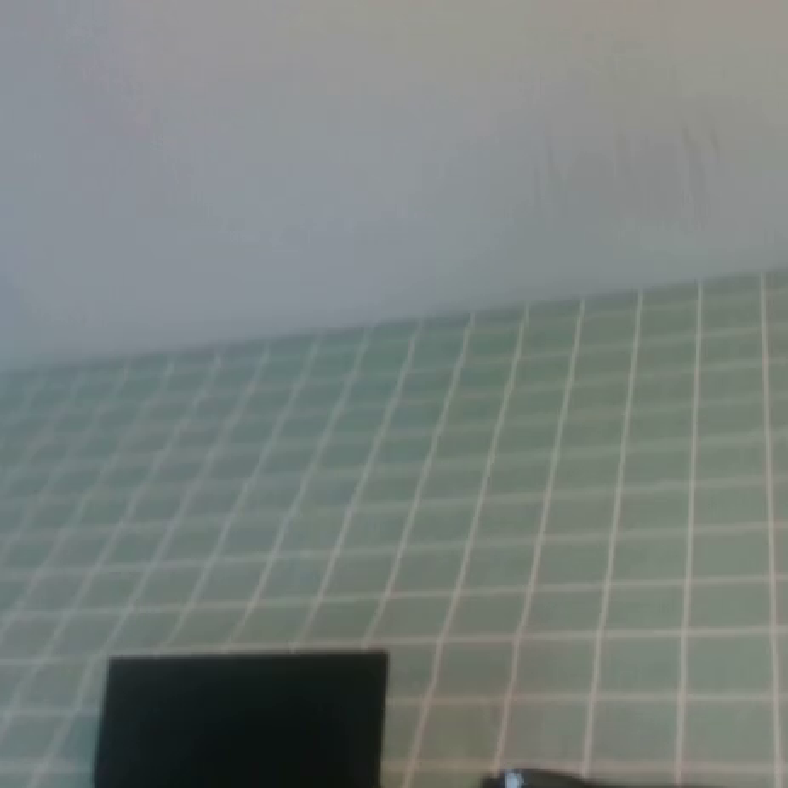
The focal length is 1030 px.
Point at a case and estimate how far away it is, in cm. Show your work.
Position in the image: (237, 722)
Endpoints: (97, 733), (383, 733)
Size in the image = 383 - 97 = 286 px
True size ≈ 16.7 cm
Depth = focal length × true size / size in the image = 1030 × 16.7 / 286 = 60.1 cm
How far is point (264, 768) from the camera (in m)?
0.542
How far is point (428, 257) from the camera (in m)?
0.897
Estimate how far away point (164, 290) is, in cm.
96.8
